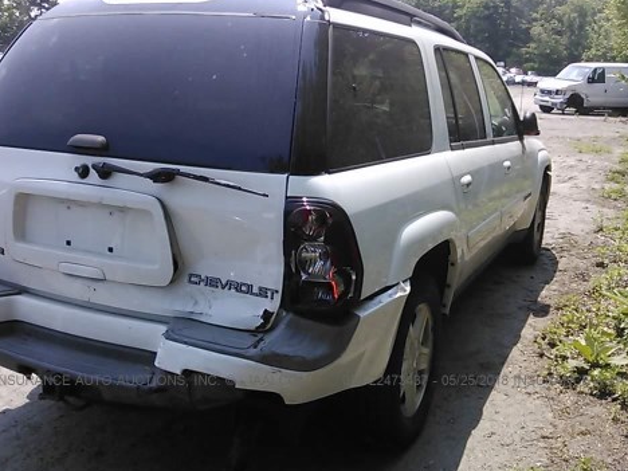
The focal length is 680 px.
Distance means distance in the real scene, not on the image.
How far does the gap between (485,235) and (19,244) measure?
2659mm

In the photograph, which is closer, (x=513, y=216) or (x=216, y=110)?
(x=216, y=110)

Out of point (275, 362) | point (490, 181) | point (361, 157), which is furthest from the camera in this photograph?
point (490, 181)

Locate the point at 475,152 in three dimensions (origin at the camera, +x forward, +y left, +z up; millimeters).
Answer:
(4054, -979, 504)

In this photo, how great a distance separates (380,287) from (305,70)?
89 cm

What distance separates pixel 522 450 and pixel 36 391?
2556mm

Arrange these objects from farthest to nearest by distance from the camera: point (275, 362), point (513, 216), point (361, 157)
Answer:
point (513, 216), point (361, 157), point (275, 362)

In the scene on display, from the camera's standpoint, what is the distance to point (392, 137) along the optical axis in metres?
3.06

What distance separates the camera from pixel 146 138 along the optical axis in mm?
2603

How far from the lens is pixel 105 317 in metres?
2.65

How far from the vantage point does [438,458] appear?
3213 millimetres

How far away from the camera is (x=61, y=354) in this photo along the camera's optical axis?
8.76 feet

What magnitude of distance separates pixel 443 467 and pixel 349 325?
1.10 metres

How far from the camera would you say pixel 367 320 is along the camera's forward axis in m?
2.58

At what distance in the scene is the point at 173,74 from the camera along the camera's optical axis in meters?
2.68

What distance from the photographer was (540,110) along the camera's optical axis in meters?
25.5

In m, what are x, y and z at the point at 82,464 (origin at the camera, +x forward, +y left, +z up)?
(3.09, 1.04, -1.03)

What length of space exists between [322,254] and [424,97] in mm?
1431

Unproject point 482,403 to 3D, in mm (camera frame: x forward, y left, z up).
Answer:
(3748, -936, -930)

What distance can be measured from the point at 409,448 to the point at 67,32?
2482 mm

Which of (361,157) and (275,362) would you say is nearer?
(275,362)

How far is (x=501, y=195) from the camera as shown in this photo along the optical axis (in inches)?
178

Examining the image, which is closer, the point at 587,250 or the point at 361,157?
the point at 361,157
